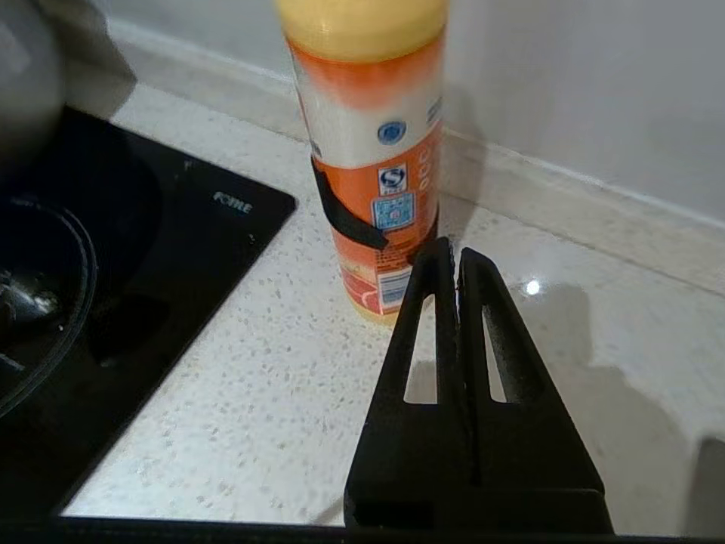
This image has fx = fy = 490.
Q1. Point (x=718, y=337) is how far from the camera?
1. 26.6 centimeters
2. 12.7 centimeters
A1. 1

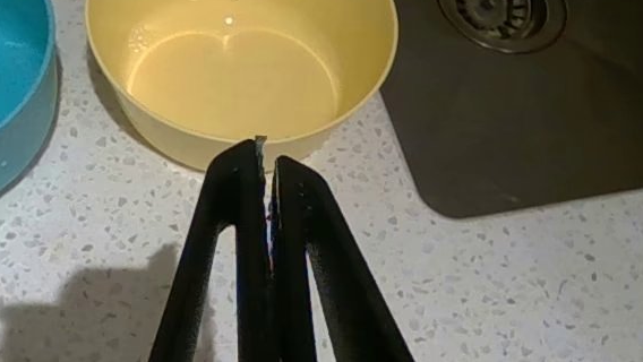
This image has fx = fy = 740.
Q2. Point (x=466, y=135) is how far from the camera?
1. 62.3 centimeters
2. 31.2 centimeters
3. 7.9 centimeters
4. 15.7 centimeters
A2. 1

